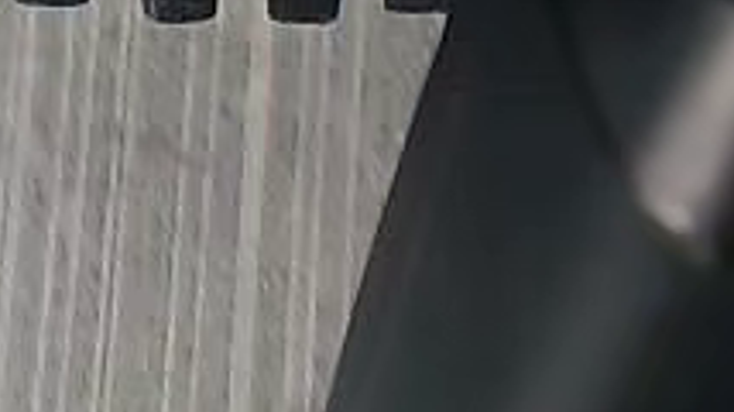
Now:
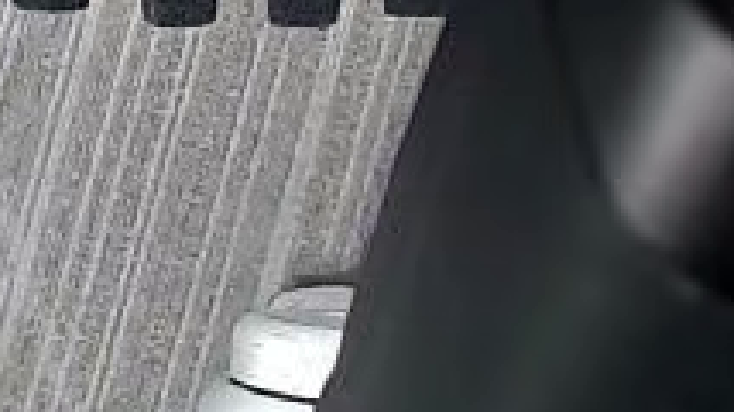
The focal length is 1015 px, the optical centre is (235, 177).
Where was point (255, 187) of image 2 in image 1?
[199, 401]
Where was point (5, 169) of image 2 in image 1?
out of view
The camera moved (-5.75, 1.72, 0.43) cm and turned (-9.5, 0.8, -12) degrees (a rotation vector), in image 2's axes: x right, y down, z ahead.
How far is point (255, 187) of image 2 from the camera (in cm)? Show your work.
Match in image 1: (199, 401)
Lens distortion: small
Without the rotation = (199, 401) rotated by (9.5, -0.8, 12) degrees = (158, 217)
Shift in x = 158 - 255 = -97 px
Pixels from centre = 158 - 235 = -77 px
Depth = (focal length * move right - pixels from centre * move ahead) / shift = (1015 * (-5.75) - (-77) * 0.43) / (-97) = (-5836.25 - (-33.11)) / (-97) = -5803.14 / (-97) = 59.8 cm
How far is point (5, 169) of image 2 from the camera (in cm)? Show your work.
Match in image 1: out of view, so can't triangulate
Depth by eye: about 60.5 cm
